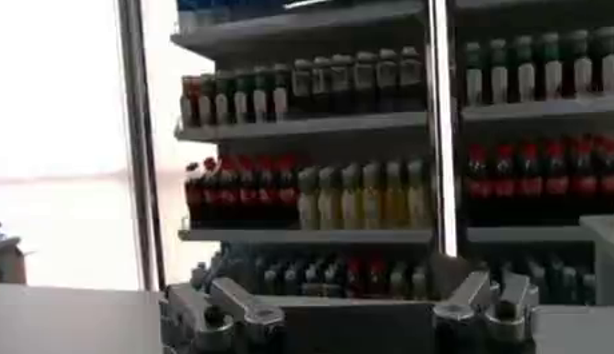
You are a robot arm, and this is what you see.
Is the surface at (x=54, y=185) at less than 1.4 m from the camera? Return a boolean.

false

Give the depth of the surface at (x=509, y=11) relative to the camera.

1.32 m

In terms of distance to the camera, which is greater: the surface at (x=126, y=38) or the surface at (x=533, y=55)?

the surface at (x=126, y=38)

Are the camera and the surface at (x=75, y=164) more than 5 m apart? Return a boolean.

false

Tell me the distance between the camera and the surface at (x=30, y=82).

2.66 m

Estimate depth: the surface at (x=54, y=40).

2.57 m

